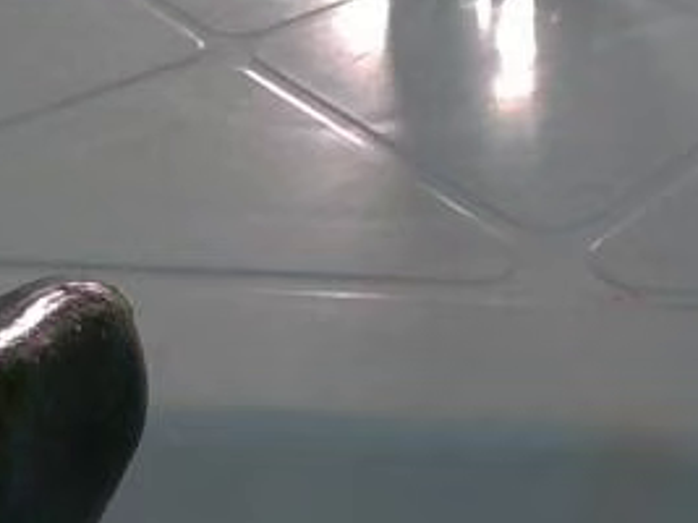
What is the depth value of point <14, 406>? That's 8cm.
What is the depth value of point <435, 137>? That's 22cm.
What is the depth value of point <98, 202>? That's 20cm.
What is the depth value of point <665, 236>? That's 19cm.
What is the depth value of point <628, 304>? That's 17cm.
